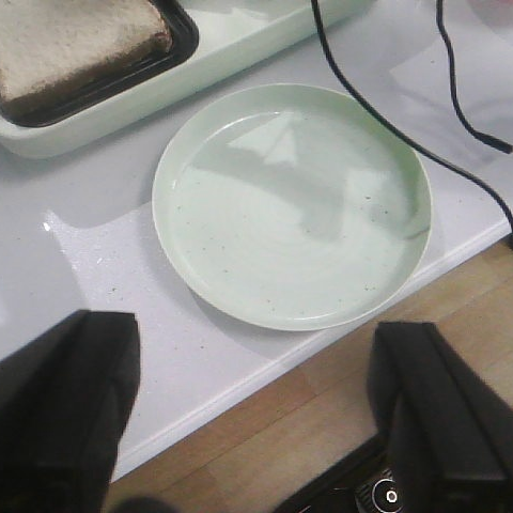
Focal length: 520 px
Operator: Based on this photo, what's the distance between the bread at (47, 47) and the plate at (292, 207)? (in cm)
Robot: approx. 18.4 centimetres
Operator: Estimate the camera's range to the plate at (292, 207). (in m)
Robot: approx. 0.360 metres
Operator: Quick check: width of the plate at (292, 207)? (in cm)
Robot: approx. 18.0 centimetres
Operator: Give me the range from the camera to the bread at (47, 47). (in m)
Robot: approx. 0.323 metres
